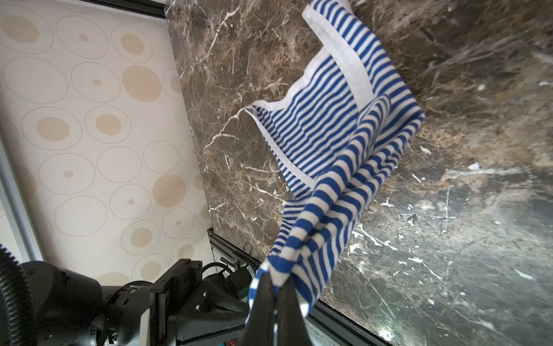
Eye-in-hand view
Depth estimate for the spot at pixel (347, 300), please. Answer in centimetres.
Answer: Roughly 30 cm.
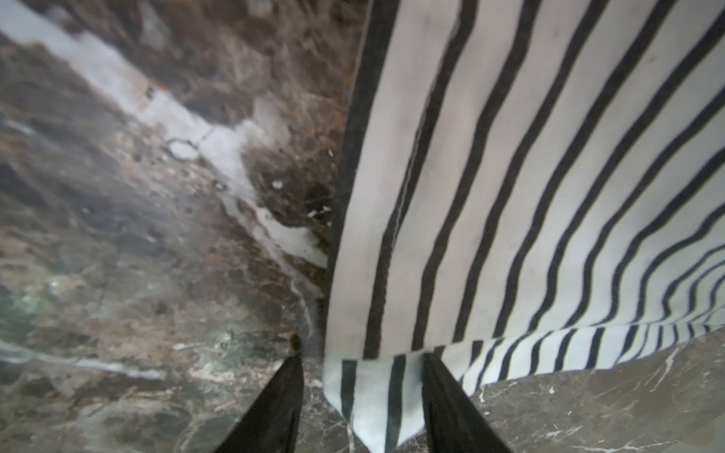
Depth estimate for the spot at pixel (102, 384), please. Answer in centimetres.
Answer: Roughly 8 cm.
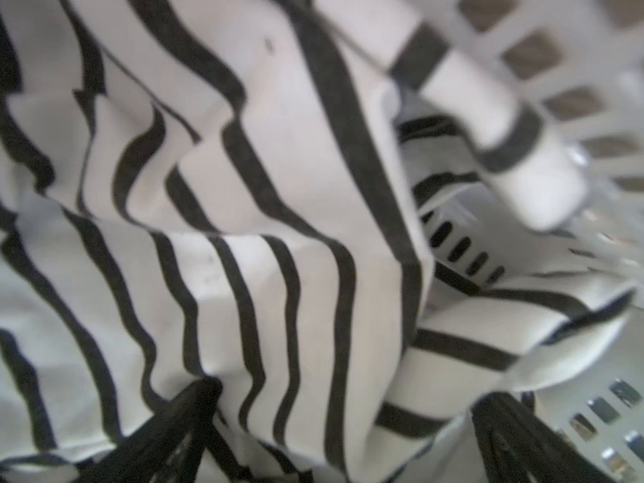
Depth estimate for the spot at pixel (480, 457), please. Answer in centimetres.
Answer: Roughly 10 cm.
